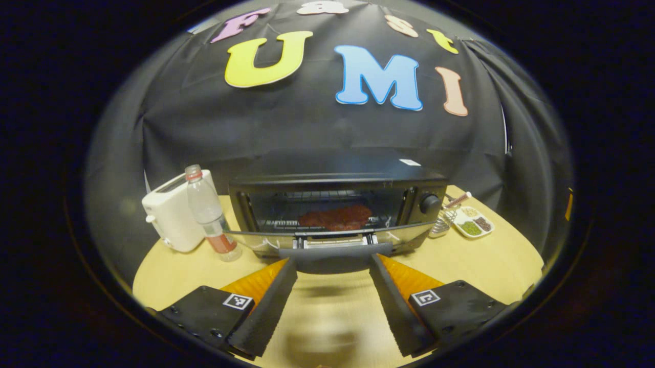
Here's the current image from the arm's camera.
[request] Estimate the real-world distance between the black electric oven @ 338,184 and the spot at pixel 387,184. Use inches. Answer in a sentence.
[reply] My estimate is 2.5 inches.
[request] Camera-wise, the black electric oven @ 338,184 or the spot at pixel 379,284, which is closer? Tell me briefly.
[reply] Should be the spot at pixel 379,284.
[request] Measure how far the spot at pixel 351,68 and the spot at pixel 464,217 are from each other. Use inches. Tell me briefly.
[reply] Best guess: 26.7 inches.
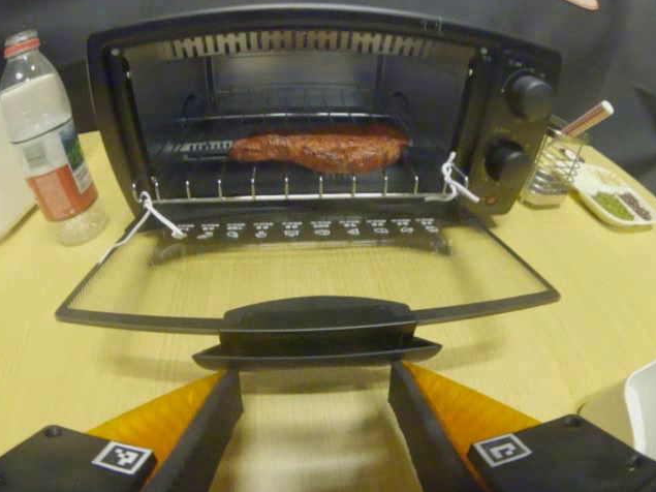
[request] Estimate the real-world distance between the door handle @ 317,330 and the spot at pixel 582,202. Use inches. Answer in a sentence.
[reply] My estimate is 16.7 inches.
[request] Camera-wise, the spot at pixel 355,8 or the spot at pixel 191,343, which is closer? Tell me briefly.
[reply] Should be the spot at pixel 355,8.
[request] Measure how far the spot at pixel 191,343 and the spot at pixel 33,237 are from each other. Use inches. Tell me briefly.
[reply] Best guess: 10.2 inches.
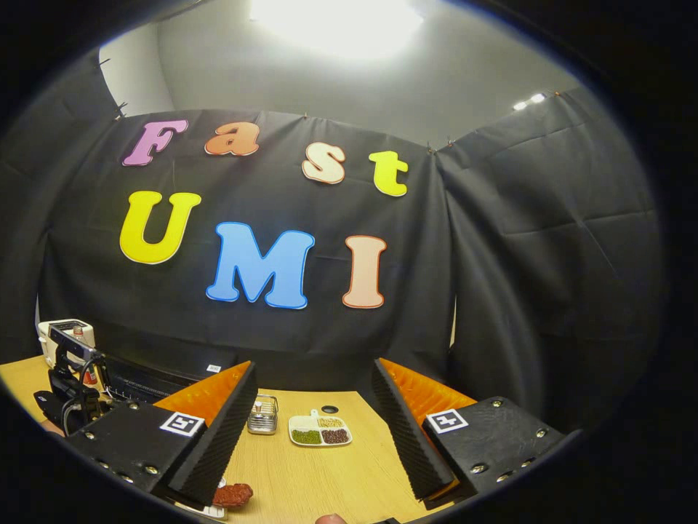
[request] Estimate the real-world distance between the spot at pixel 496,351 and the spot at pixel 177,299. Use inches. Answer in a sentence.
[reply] My estimate is 45.0 inches.
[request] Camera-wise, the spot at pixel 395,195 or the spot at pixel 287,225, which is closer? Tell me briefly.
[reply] Should be the spot at pixel 287,225.
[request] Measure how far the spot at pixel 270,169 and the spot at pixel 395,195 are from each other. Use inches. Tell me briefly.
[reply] Best guess: 21.6 inches.
